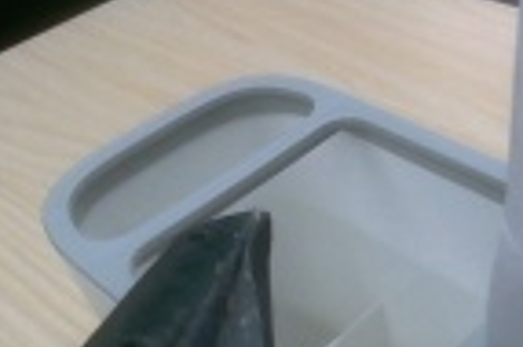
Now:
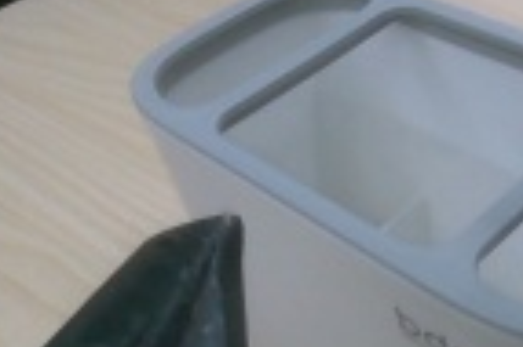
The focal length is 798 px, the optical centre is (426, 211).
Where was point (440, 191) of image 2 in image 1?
[396, 302]
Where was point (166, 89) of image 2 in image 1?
[82, 213]
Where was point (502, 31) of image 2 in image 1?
[454, 149]
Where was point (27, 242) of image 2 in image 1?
out of view
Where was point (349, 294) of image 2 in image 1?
out of view
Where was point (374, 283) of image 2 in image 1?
out of view
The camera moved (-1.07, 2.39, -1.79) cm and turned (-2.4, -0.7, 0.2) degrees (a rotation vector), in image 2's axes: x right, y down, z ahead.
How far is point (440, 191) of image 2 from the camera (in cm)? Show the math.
Match in image 1: (396, 302)
Lens distortion: small
Without the rotation = (396, 302) rotated by (2.4, 0.7, -0.2) degrees = (406, 268)
Shift in y = 268 - 191 = 77 px
Pixels from centre = 268 - 211 = 57 px
Depth = (focal length × move down - pixels from centre × move ahead) / shift = (798 × 2.39 - 57 × (-1.79)) / 77 = (1907.22 - (-102.03)) / 77 = 2009.25 / 77 = 26.1 cm
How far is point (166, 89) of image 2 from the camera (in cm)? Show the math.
Match in image 1: (82, 213)
Lens distortion: small
Without the rotation = (82, 213) rotated by (2.4, 0.7, -0.2) degrees = (93, 181)
Shift in y = 181 - 89 = 92 px
Pixels from centre = 181 - 211 = -30 px
Depth = (focal length × move down - pixels from centre × move ahead) / shift = (798 × 2.39 - (-30) × (-1.79)) / 92 = (1907.22 - 53.7) / 92 = 1853.52 / 92 = 20.1 cm
